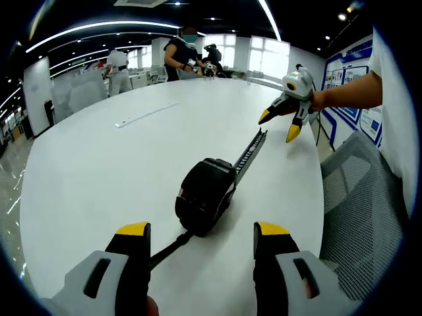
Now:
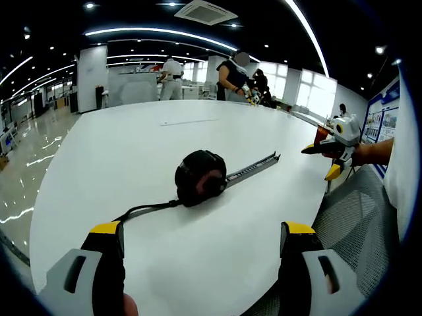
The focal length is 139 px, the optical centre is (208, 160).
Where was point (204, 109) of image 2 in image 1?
[160, 94]
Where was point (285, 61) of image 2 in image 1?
[233, 31]
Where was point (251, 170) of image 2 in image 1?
[248, 158]
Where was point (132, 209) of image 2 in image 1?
hidden
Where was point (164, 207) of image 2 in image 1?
[175, 249]
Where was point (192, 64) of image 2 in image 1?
[136, 51]
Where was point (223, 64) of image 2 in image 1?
[171, 42]
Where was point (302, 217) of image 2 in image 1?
[312, 196]
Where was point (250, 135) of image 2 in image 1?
[222, 113]
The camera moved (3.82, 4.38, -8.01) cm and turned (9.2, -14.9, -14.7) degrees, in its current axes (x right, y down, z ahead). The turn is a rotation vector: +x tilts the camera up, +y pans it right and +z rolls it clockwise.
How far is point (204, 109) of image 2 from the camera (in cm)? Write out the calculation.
Same point in image 1: (160, 94)
Lens distortion: too large to triangulate
Depth by eye ≈ 89.9 cm
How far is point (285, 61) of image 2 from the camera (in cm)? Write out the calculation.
Same point in image 1: (233, 31)
Lens distortion: too large to triangulate
Depth by eye ≈ 401.9 cm
